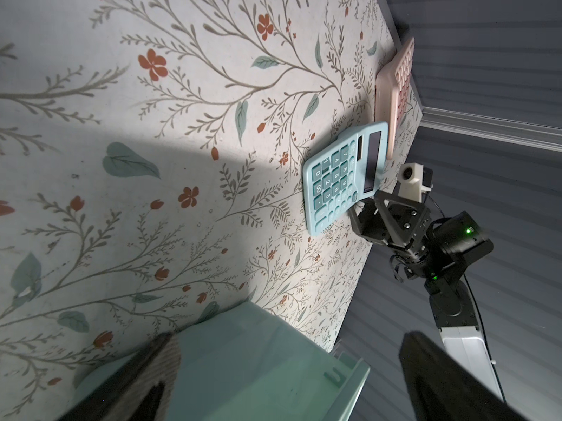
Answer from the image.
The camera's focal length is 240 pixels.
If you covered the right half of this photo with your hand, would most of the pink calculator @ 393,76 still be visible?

no

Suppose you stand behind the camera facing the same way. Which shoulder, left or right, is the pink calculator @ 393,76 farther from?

left

